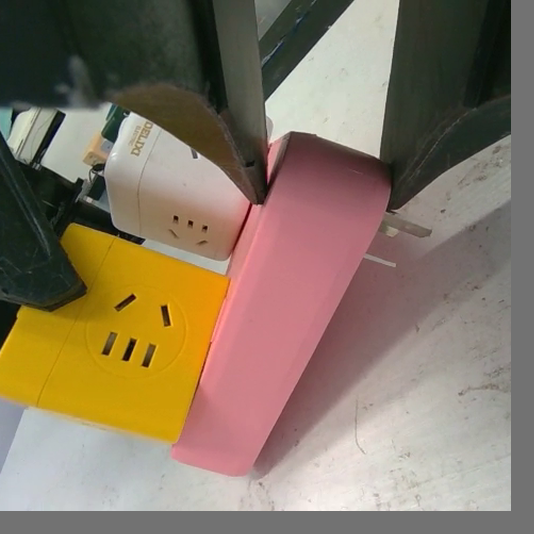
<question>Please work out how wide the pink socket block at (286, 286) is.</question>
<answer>around 3.2 cm</answer>
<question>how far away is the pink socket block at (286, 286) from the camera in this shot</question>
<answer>around 13.4 cm</answer>
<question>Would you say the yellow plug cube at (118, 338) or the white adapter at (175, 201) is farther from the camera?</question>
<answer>the white adapter</answer>
